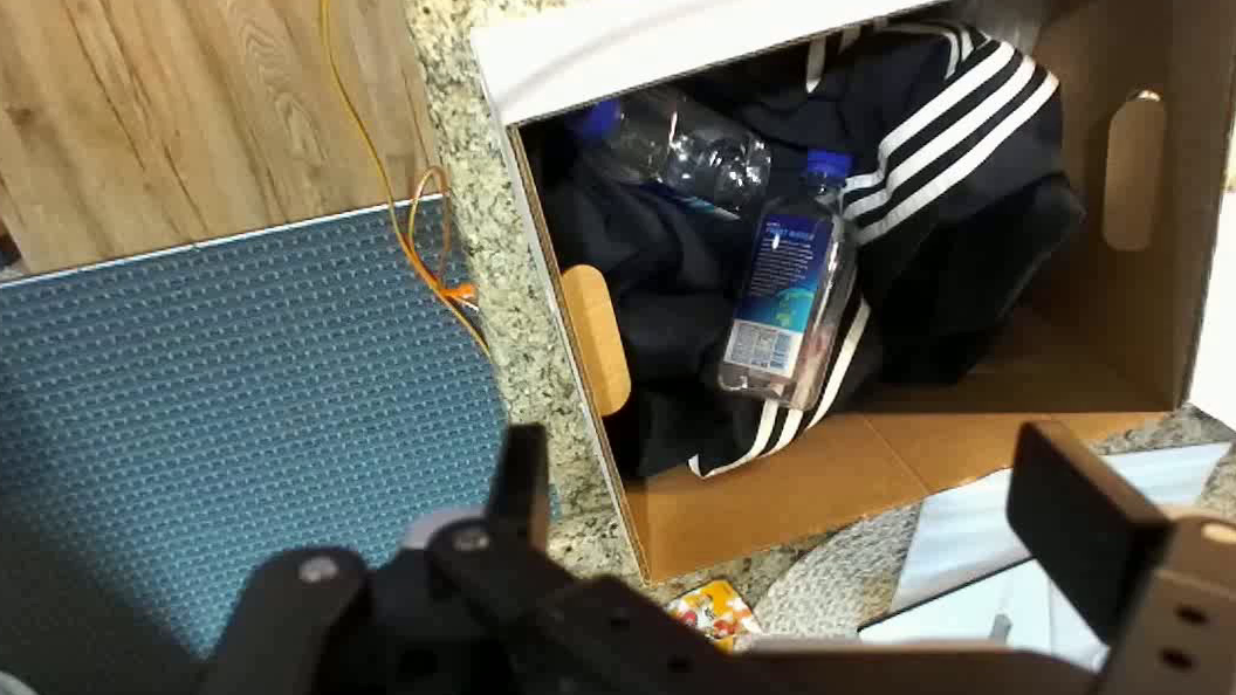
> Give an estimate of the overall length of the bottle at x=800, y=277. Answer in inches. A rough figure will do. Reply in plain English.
The overall length of the bottle at x=800, y=277 works out to 6 in.
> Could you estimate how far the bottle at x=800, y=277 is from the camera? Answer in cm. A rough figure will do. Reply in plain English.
The bottle at x=800, y=277 lies at roughly 54 cm from the camera.
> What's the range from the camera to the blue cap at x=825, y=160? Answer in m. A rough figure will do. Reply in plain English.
Measured from the camera, the blue cap at x=825, y=160 is 0.55 m away.
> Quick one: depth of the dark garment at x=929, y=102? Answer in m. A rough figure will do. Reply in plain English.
The estimated depth of the dark garment at x=929, y=102 from the camera is 0.51 m.
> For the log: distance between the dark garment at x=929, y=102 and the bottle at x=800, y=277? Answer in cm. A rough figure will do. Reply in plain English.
The distance separating the dark garment at x=929, y=102 and the bottle at x=800, y=277 is roughly 13 cm.
